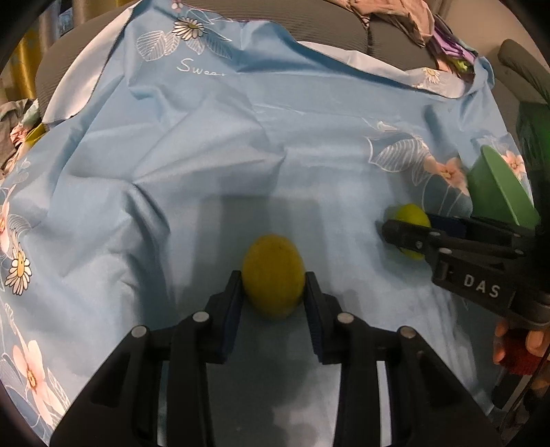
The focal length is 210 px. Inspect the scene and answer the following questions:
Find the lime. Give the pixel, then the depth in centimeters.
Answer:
(410, 214), 13.7 centimeters

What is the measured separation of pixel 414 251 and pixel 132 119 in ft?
1.027

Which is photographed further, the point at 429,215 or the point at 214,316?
the point at 429,215

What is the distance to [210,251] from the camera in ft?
0.435

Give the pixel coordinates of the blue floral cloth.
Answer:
[206, 154]

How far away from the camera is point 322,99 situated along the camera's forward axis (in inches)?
10.36

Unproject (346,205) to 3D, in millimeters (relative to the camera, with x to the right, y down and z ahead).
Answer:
(58, -16, 166)

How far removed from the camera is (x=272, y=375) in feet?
0.324

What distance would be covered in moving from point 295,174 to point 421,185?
0.450 ft

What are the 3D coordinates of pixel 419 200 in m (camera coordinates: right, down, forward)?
(0.144, -0.025, 0.174)

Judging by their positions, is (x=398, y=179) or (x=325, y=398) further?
(x=398, y=179)

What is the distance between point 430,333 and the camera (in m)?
0.117

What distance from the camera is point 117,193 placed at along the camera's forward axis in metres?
0.105

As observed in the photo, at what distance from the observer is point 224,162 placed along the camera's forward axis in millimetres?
134

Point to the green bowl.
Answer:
[498, 185]

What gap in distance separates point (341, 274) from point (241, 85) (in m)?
0.282

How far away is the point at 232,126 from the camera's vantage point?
0.161 meters

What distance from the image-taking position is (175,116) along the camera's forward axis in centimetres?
18.5

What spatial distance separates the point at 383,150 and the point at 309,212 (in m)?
0.098

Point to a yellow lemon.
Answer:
(273, 275)

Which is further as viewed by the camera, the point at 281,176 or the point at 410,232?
the point at 281,176
